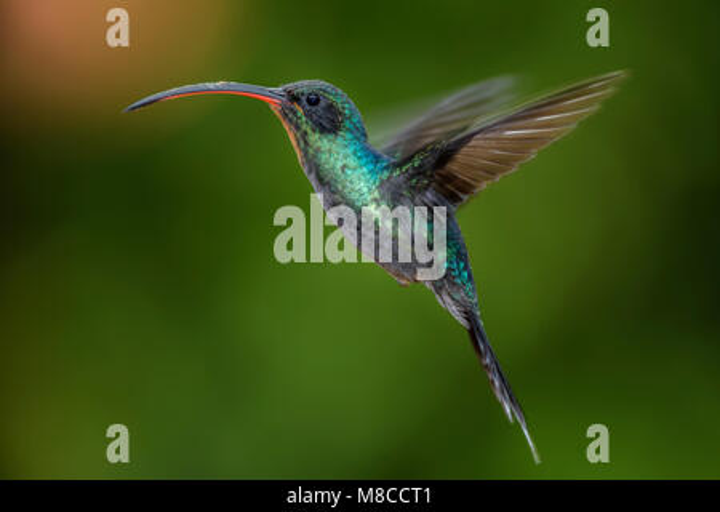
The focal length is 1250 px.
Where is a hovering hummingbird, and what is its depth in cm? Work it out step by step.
Location: (423, 168)
Edges: (149, 96), (476, 192)
Apparent span = sqrt((476 - 149)^2 + (192 - 96)^2) = 341 px
Real span ≈ 8.5 cm
Depth = focal length * real span / apparent span = 1250 * 8.5 / 341 = 31.2 cm
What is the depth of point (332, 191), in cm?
30.2
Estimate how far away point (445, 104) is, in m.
0.375
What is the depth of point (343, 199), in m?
0.302
